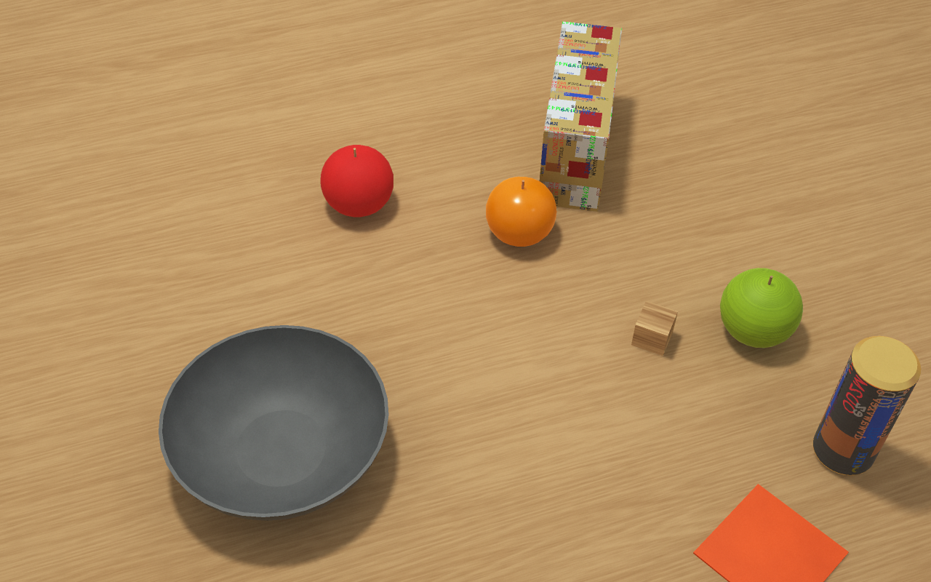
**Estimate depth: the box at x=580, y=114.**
Around 1133 mm.

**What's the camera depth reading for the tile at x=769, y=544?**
Around 952 mm.

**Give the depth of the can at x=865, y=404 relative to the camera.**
Around 917 mm.

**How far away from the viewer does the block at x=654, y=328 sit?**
Around 1057 mm.

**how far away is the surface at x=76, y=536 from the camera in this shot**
Around 951 mm.

